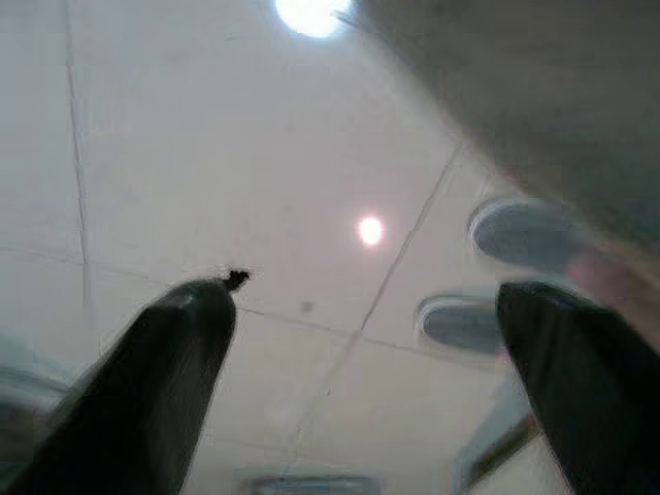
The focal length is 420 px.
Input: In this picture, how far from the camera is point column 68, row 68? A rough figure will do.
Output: 22 in.
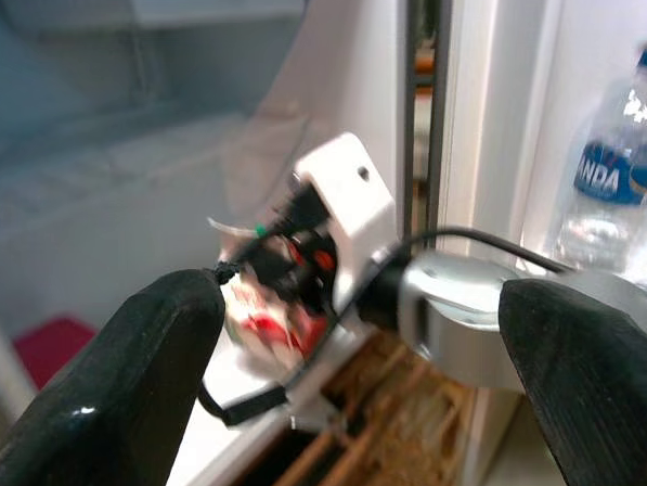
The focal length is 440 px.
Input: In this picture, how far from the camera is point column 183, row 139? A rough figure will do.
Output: 17 in.
